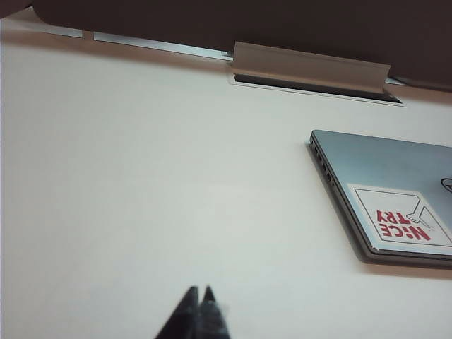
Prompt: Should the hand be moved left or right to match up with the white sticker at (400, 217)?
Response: Right, that's it.

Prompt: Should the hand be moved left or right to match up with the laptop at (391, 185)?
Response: Right, that's it.

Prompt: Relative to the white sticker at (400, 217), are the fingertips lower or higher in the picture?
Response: The fingertips are lower in the picture.

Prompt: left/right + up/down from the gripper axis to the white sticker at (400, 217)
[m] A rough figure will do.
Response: Move the gripper 0.18 m to the right and 0.12 m down.

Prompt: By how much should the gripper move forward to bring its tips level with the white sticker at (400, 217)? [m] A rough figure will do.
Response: Looks like 0.20 m.

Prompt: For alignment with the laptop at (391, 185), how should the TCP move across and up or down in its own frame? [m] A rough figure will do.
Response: To line the gripper up with the laptop at (391, 185) in its own frame, it should move 0.19 m to the right and 0.12 m down.

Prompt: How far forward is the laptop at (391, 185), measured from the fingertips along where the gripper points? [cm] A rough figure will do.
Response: Something like 26 cm.

